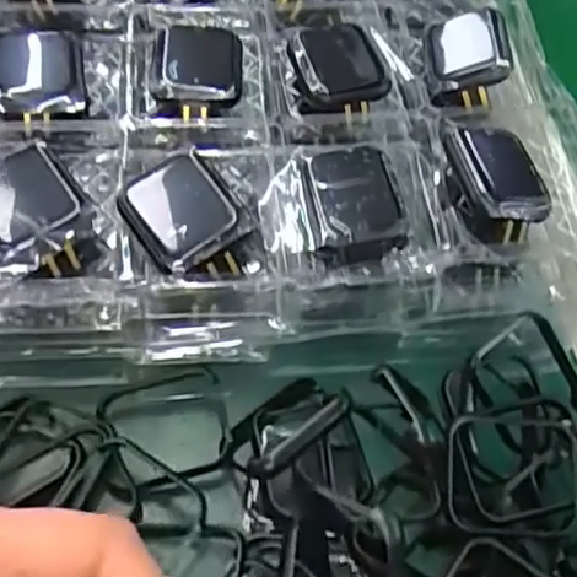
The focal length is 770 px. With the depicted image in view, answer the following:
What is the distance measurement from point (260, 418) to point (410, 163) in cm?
11.5

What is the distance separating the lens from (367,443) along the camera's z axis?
0.284m

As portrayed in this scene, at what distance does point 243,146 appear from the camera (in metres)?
0.307

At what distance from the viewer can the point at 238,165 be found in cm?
30.3

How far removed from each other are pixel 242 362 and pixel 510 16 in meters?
0.202

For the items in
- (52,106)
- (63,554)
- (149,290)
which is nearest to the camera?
(63,554)

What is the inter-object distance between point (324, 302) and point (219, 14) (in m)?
0.148

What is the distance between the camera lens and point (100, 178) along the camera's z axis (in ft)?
0.964

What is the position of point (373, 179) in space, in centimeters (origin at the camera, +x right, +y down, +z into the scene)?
(3.1, -4.0, 27.8)

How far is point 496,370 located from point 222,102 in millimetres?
149

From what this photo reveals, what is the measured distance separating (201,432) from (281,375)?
42 mm

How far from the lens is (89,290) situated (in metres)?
0.258

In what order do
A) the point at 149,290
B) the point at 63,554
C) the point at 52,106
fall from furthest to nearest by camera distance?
the point at 52,106, the point at 149,290, the point at 63,554

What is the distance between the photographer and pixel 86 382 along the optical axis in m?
0.284

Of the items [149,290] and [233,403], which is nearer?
[149,290]

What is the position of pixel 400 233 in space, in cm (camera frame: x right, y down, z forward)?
(4.0, -2.0, 27.4)

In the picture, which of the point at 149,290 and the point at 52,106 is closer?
the point at 149,290

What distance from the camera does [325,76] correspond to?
0.301 m

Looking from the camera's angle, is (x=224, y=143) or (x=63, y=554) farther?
(x=224, y=143)

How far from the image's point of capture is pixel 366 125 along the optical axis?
0.306m

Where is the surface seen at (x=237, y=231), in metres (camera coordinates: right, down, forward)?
(-0.017, -0.020, 0.265)

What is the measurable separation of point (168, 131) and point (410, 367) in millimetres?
130

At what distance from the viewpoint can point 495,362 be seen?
293mm
